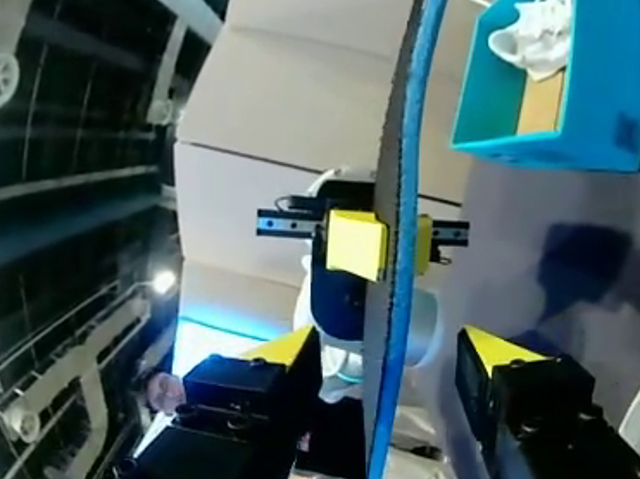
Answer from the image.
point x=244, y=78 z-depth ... 1.650 metres
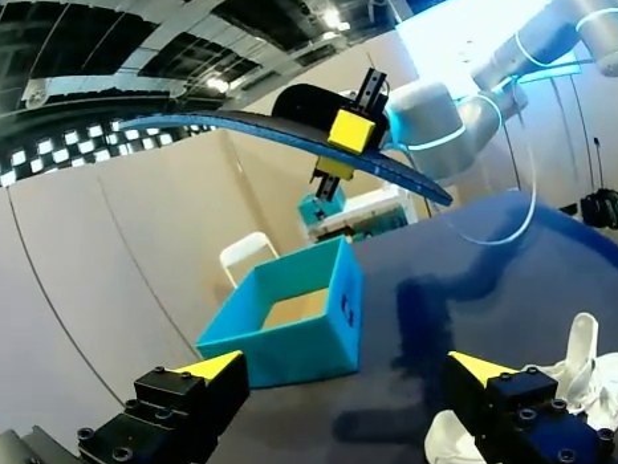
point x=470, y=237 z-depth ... 0.707 metres
